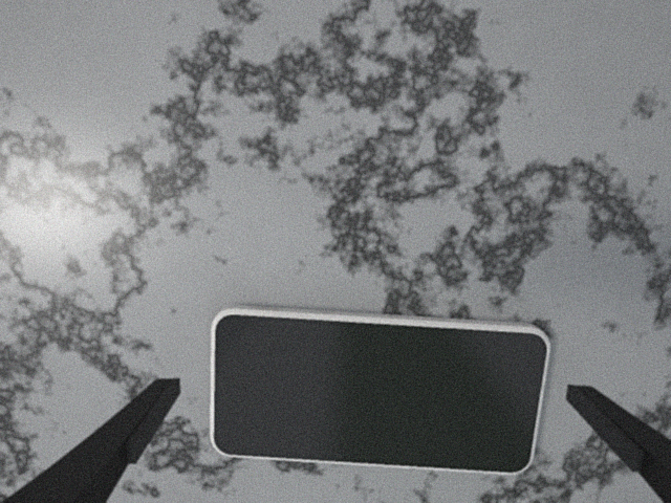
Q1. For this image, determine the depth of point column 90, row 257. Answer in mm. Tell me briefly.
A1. Roughly 203 mm from the viewpoint.

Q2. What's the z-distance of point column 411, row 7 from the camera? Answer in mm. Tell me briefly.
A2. I'd say 182 mm.

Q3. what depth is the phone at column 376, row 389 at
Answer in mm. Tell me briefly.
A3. Approximately 203 mm.

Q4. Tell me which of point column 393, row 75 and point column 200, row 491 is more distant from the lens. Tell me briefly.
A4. Farther: point column 200, row 491

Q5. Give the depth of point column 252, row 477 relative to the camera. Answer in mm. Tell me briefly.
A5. Estimated at 222 mm.

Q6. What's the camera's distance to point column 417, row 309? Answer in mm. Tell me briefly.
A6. Approximately 205 mm.

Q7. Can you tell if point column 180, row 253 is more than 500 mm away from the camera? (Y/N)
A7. N

